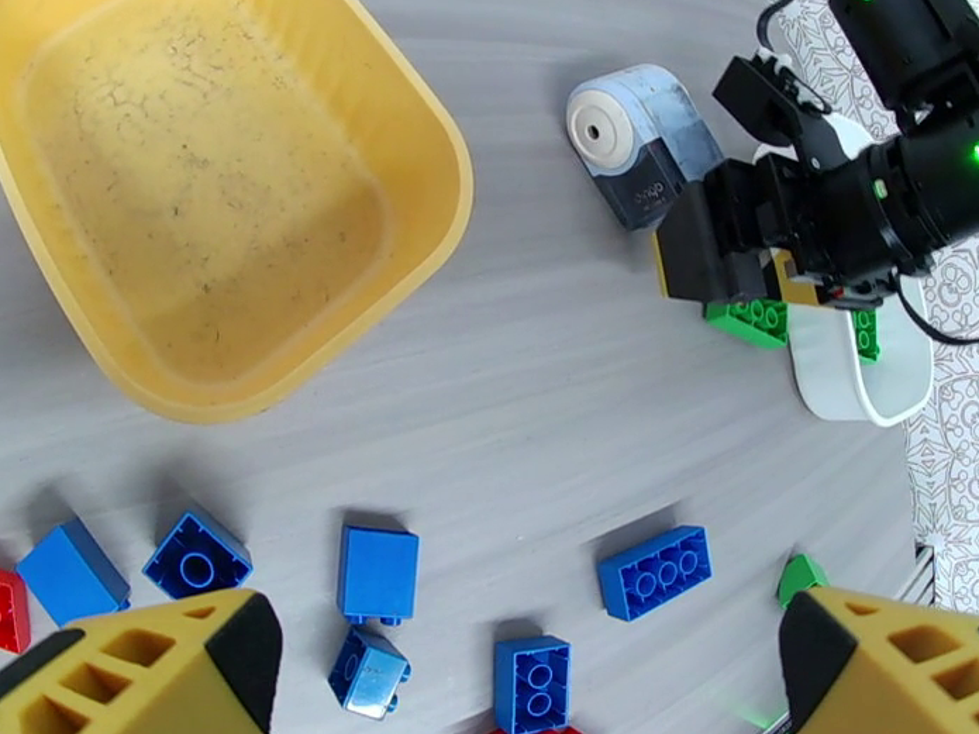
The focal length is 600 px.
If a hand at the photo's centre retreats from the small blue brick at column 76, row 583, does it go right or left?
Options: right | left
right
Sorting objects by depth in ascending order, with depth measured from the camera, which comes last, the small blue brick at column 76, row 583 or the plain blue brick at column 378, row 560?
Options: the plain blue brick | the small blue brick
the plain blue brick
Taking error as where the robot ended minus where it should be, in image x increasing rightward: if it should be at the studs-up blue brick at column 643, row 576 but ended at the small blue brick at column 76, row 583, is the error negative or positive?
Options: positive | negative
negative
To separate the plain blue brick at column 378, row 560 from the studs-up blue brick at column 643, row 576 by inserting the gripper between them, on which side of the plain blue brick at column 378, row 560 does it enter in the image, left or right?
Options: right | left
right
Scanning the photo from its right edge to its left, does the centre come after or before the yellow tray at column 233, row 172?
Options: after | before
before
